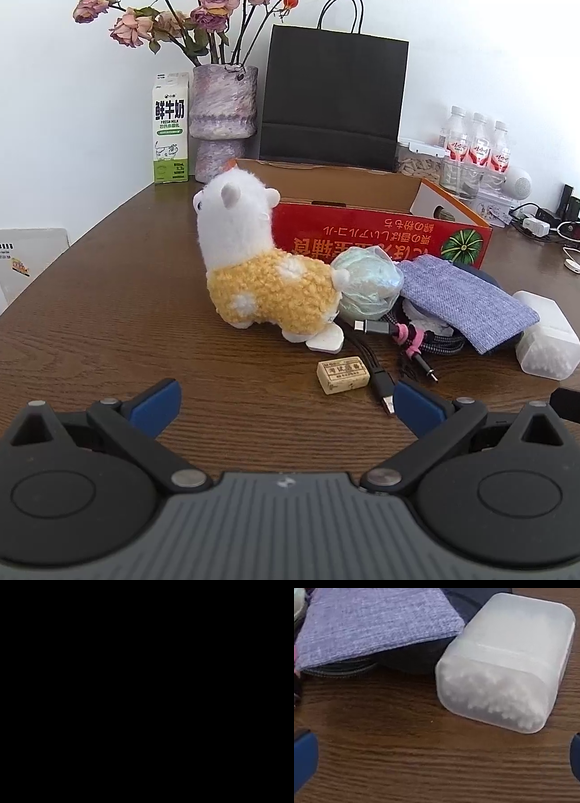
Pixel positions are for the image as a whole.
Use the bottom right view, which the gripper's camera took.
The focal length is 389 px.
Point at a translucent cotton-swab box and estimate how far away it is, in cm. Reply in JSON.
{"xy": [507, 661], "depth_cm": 19.6}
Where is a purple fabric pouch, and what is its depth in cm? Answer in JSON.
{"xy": [381, 618], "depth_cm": 22.6}
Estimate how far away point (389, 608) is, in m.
0.24
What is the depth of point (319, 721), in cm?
22.6
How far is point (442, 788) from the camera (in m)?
0.18
